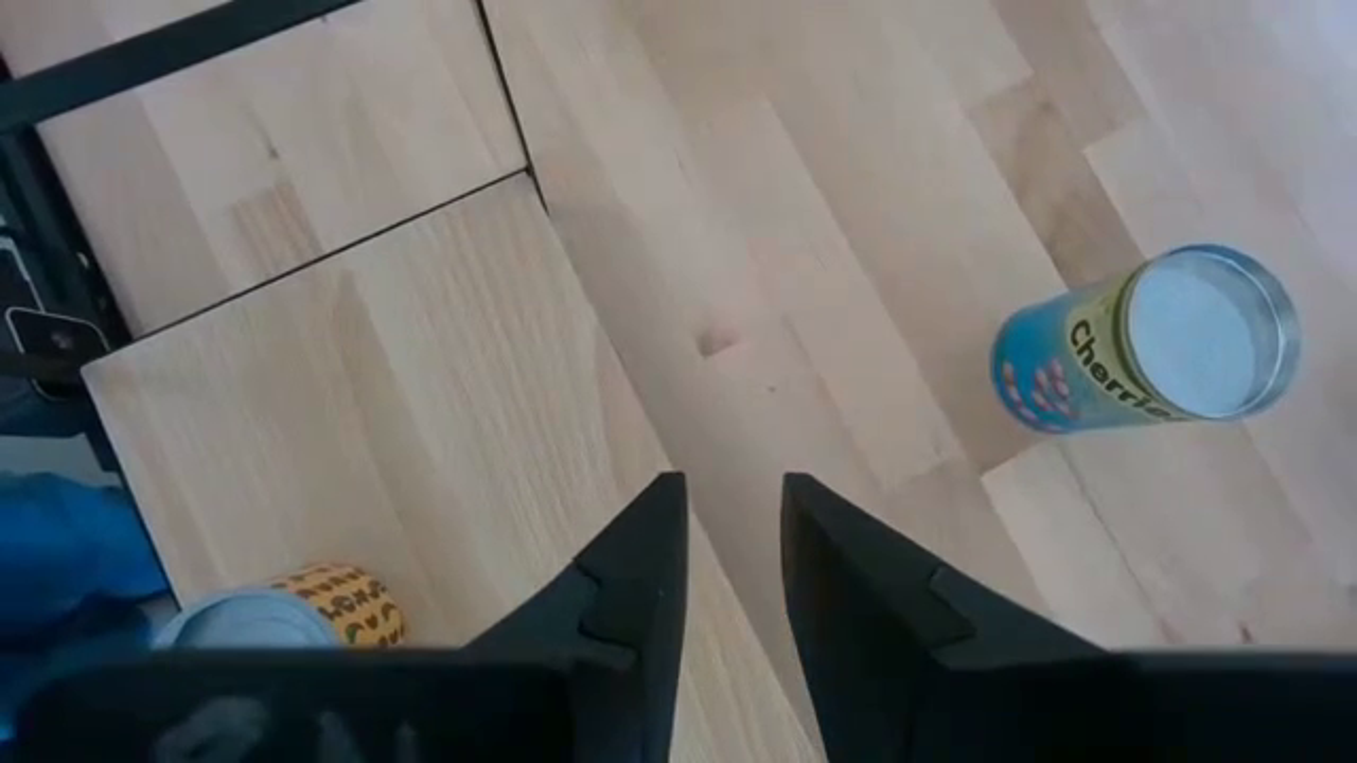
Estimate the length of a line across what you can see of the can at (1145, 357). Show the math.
Real size: about 6.1 cm
Edges: (1139, 268), (1151, 422)
Apparent size = sqrt((1151 - 1139)^2 + (422 - 268)^2) = 154 px
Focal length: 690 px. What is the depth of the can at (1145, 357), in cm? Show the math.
Distance = focal length * real size / apparent size = 690 * 6.1 / 154 = 27.3 cm
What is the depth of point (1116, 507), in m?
0.345
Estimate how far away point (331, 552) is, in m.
0.274
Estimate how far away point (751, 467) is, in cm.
33.5
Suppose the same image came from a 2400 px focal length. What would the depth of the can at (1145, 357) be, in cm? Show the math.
Distance = focal length * real size / apparent size = 2400 * 6.1 / 154 = 95.1 cm
